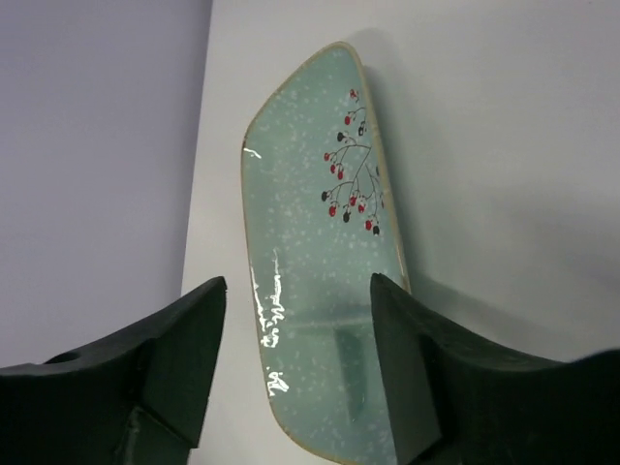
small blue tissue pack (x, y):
no small blue tissue pack in view
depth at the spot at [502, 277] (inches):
5.9
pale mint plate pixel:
[310, 243]
